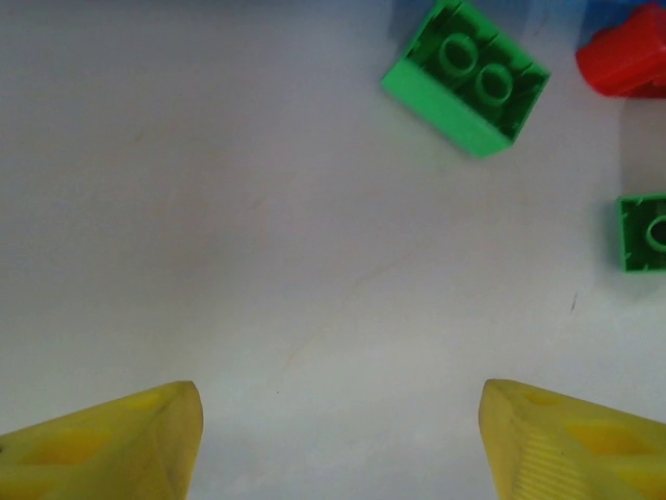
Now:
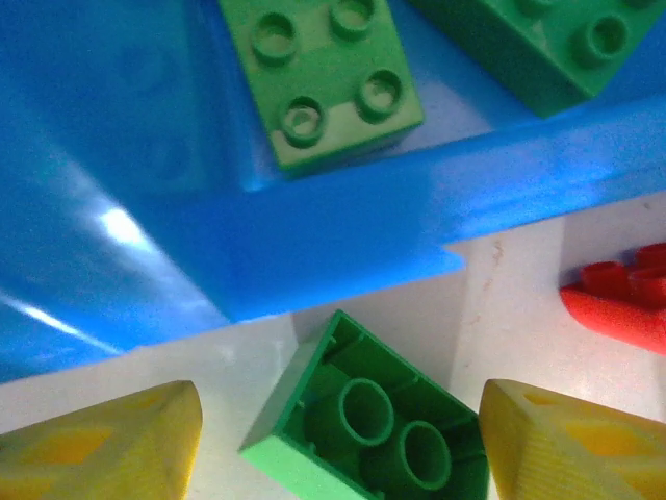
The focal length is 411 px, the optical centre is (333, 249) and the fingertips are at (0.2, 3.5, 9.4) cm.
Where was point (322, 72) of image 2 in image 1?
out of view
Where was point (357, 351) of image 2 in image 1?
[455, 21]
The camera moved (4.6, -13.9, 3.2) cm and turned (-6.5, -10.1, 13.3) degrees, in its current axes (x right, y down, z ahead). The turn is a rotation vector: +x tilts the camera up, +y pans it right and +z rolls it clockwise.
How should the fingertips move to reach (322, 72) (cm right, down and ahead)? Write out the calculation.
Same point in image 1: out of view, so can't triangulate
Depth ~ 7.7 cm
Right of the camera = (x - centre x) * depth / focal length = (322 - 333) * 7.7 / 411 = -0.2 cm
Down from the camera = (y - centre y) * depth / focal length = (72 - 249) * 7.7 / 411 = -3.3 cm
From the fingertips = (right, down, depth) - fingertips = (-0.2, -3.3, 7.7) - (0.2, 3.5, 9.4) = (-0.4, -6.8, -1.7) cm
Between the fingers? no
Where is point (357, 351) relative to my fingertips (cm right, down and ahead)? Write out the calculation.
Same point in image 1: (455, 21)
Lens distortion: small
Without the rotation = (455, 21) rotated by (6.5, 10.1, -13.3) degrees = (480, -96)
Disparity in y = -96 - 351 = -447 px
Pixels from centre = -96 - 249 = -345 px
Depth = (focal length * move down - pixels from centre * move ahead) / disparity = (411 * (-13.9) - (-345) * 3.2) / (-447) = (-5712.9 - (-1104)) / (-447) = -4608.9 / (-447) = 10.3 cm
Right of the camera = (x - centre x) * depth / focal length = (357 - 333) * 10.3 / 411 = 0.6 cm
Down from the camera = (y - centre y) * depth / focal length = (351 - 249) * 10.3 / 411 = 2.6 cm
From the fingertips = (right, down, depth) - fingertips = (0.6, 2.6, 10.3) - (0.2, 3.5, 9.4) = (0.4, -0.9, 0.9) cm
Between the fingers? maybe
